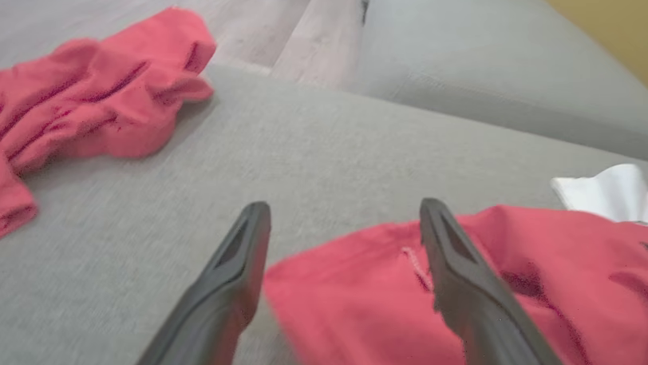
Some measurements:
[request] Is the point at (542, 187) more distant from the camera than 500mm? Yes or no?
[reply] No
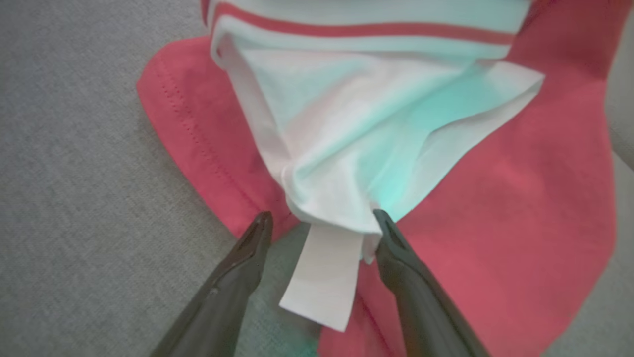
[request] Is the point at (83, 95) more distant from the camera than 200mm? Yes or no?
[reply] No
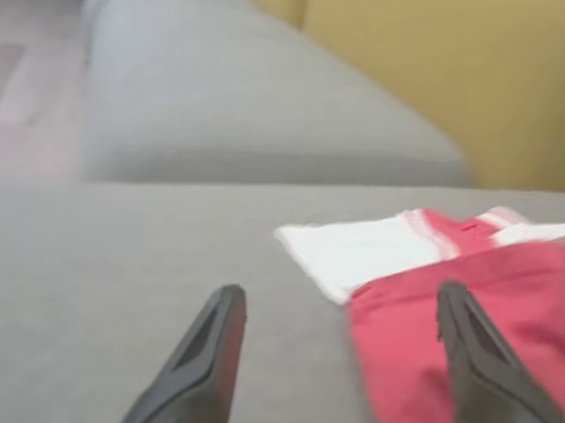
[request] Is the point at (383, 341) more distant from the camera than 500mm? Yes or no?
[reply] No
